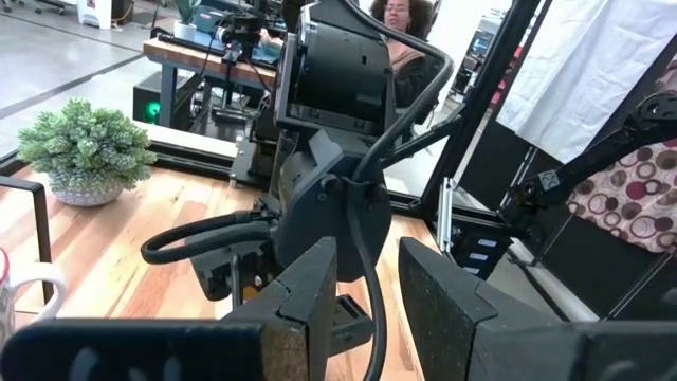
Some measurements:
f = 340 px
lens-to-white handle distance (cm): 23.2
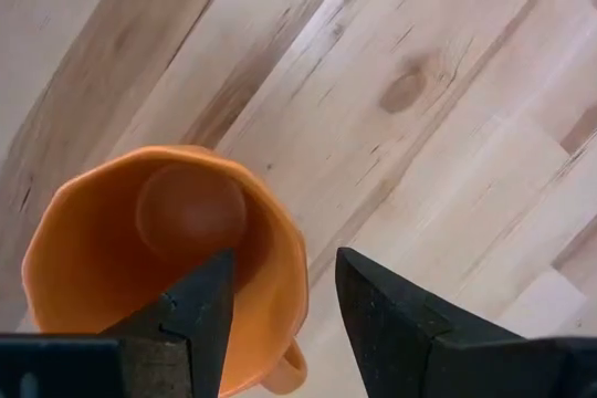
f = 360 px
lens-to-mug distance (cm): 19.0
